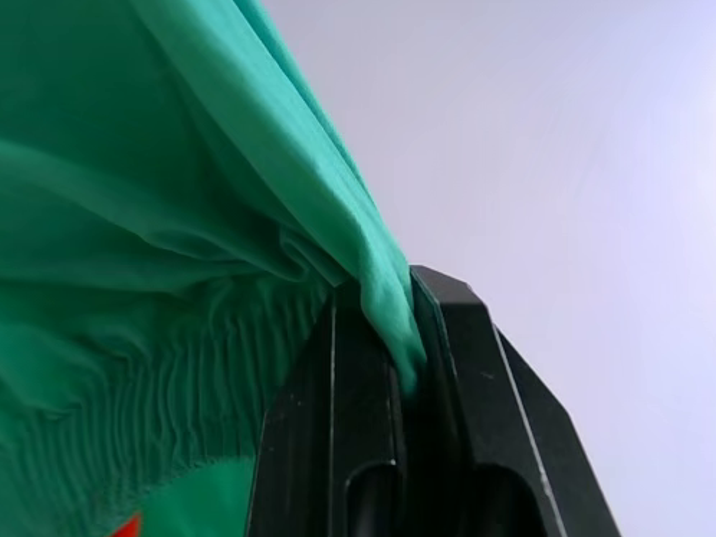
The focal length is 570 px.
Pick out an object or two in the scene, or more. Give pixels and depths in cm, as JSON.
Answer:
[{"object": "gathered waistband", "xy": [179, 403], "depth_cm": 10.0}]

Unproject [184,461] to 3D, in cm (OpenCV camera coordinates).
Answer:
(-3.1, 3.4, 9.9)

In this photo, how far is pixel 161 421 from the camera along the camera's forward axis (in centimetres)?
10.1

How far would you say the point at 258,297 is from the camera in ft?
0.314

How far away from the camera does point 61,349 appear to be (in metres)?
0.107

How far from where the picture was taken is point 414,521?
0.222 feet

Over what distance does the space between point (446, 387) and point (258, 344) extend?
0.038 metres

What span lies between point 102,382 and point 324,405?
0.066 metres

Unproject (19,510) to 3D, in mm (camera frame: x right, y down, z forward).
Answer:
(-69, 49, 111)

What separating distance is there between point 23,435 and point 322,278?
76 mm

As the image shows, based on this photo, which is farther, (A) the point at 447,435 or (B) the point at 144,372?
(B) the point at 144,372

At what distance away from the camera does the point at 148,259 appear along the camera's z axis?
0.102m

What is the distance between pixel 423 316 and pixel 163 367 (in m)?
0.054

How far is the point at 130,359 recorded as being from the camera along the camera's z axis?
0.348ft

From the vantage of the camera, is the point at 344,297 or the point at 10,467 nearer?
the point at 344,297

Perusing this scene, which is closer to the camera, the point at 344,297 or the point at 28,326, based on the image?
the point at 344,297

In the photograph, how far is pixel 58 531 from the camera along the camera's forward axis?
11.0 centimetres

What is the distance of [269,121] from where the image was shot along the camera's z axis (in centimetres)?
7.0
